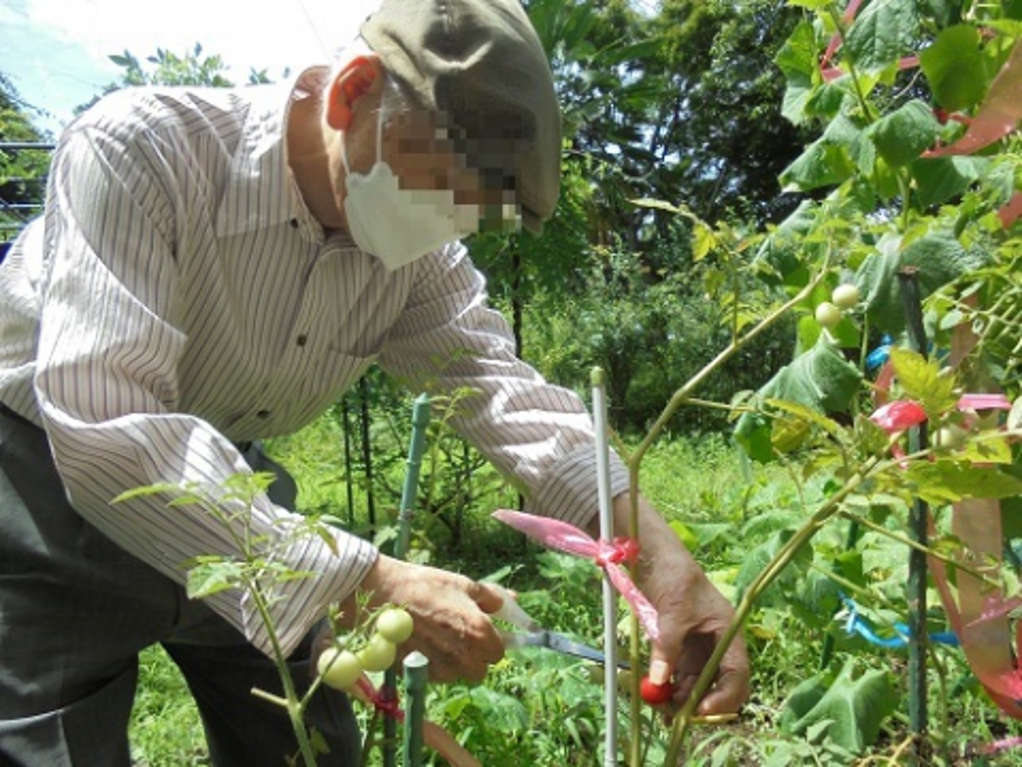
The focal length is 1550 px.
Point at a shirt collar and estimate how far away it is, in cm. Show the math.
Pixel: (267, 165)
Edge pixels: (258, 226), (279, 86)
Span in pixels = sqrt((279 - 258)**2 + (226 - 86)**2) = 142 px
Actual span ~ 13.4 cm
Distance from the camera = focal length * actual span / span in pixels = 1550 * 13.4 / 142 = 146.3 cm
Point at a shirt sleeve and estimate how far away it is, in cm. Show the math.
Pixel: (141, 386)
Edge pixels: (64, 135), (265, 650)
Span in pixels = sqrt((265 - 64)**2 + (650 - 135)**2) = 553 px
Actual span ~ 45.1 cm
Distance from the camera = focal length * actual span / span in pixels = 1550 * 45.1 / 553 = 126.4 cm
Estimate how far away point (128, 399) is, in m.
1.260
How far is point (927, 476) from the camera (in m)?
1.097
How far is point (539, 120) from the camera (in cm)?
136.4
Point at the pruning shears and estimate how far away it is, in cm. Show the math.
Pixel: (544, 635)
Edge pixels: (495, 614), (629, 667)
Span in pixels = sqrt((629 - 495)**2 + (667 - 614)**2) = 144 px
Actual span ~ 12.3 cm
Distance from the camera = focal length * actual span / span in pixels = 1550 * 12.3 / 144 = 132.4 cm
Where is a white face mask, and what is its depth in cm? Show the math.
Pixel: (401, 214)
Edge pixels: (345, 186), (467, 235)
Span in pixels = sqrt((467 - 345)**2 + (235 - 186)**2) = 131 px
Actual span ~ 12.2 cm
Distance from the camera = focal length * actual span / span in pixels = 1550 * 12.2 / 131 = 144.4 cm
